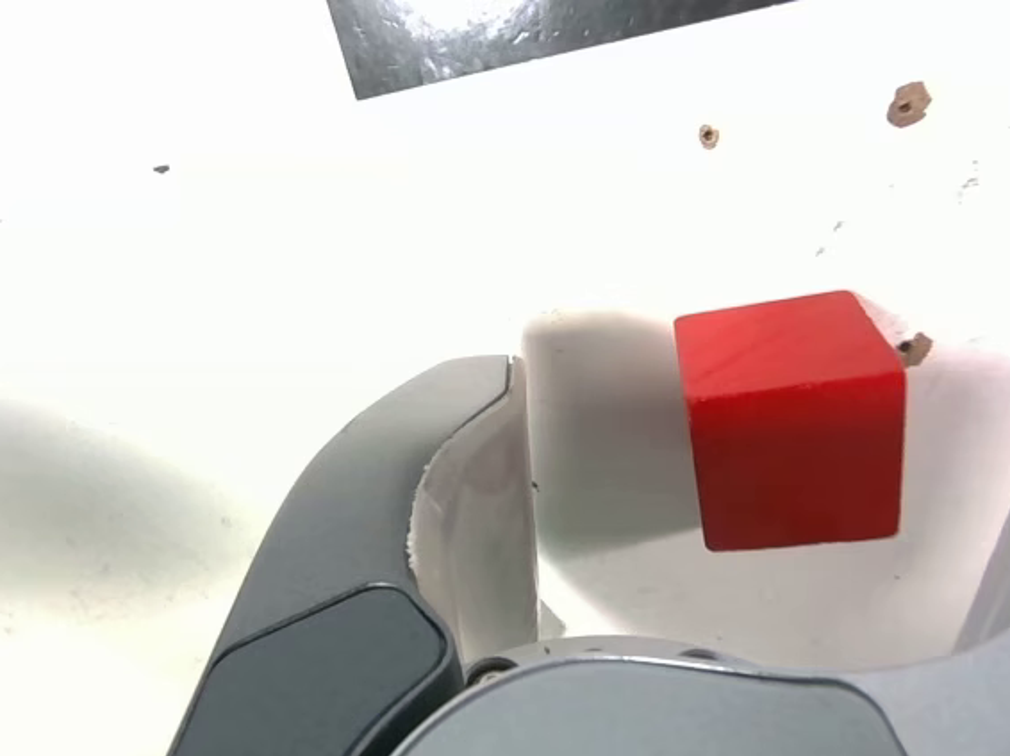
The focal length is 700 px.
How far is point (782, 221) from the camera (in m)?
0.151
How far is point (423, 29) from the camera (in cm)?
14.0
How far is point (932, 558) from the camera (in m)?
0.194
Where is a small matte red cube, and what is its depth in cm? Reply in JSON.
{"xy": [787, 421], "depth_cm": 13.2}
